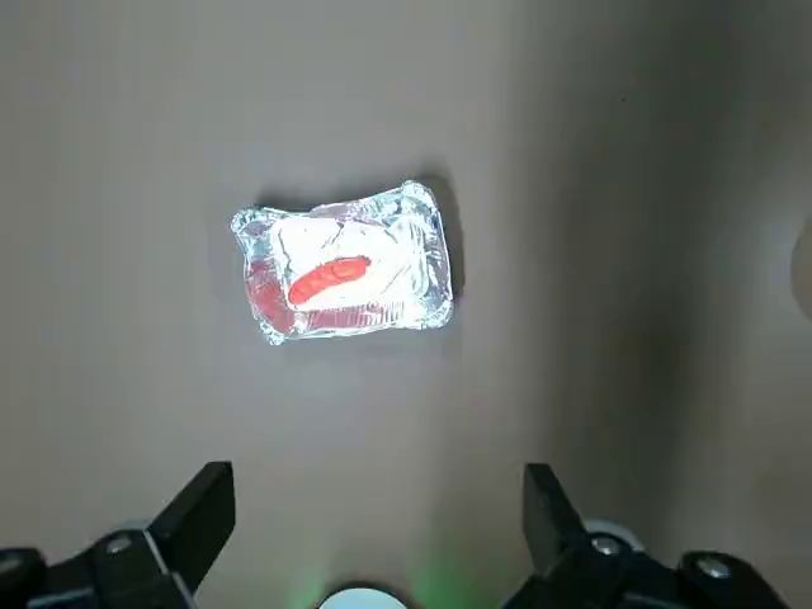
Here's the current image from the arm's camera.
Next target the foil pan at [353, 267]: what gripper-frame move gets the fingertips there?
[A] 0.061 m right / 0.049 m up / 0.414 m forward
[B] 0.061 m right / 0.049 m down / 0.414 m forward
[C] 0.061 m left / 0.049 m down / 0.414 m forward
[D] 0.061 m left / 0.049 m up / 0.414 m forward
D

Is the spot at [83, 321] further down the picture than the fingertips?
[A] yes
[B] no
B

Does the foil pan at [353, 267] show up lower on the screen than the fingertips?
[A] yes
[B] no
B

